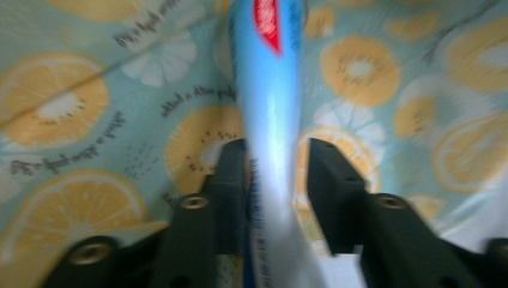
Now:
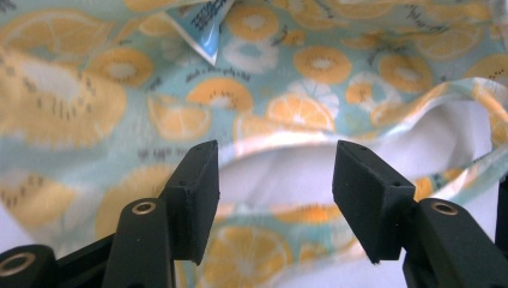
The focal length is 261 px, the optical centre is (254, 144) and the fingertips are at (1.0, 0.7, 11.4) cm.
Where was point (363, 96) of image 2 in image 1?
[420, 122]
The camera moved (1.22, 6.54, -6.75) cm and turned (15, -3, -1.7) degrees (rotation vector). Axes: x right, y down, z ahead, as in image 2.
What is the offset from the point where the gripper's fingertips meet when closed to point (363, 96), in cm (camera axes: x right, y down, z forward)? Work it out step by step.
Same point in image 1: (420, 122)
Lens distortion: small
Corrected for the turn = (420, 122) rotated by (-15, 3, 1.7) degrees = (442, 197)
Shift in y = 197 - 96 = 101 px
Pixels from centre = 197 - 144 = 53 px
Depth = (focal length × move down - pixels from centre × move ahead) / shift = (261 × 6.54 - 53 × (-6.75)) / 101 = (1706.94 - (-357.75)) / 101 = 2064.69 / 101 = 20.4 cm
Right of the camera = (x - centre x) × depth / focal length = (363 - 254) × 20.4 / 261 = 8.5 cm
Down from the camera = (y - centre y) × depth / focal length = (96 - 144) × 20.4 / 261 = -3.8 cm
Offset = (right, down, depth) - fingertips = (8.5, -3.8, 20.4) - (1.0, 0.7, 11.4) = (7.5, -4.5, 9.0) cm
Is that point where the fingertips would close? no
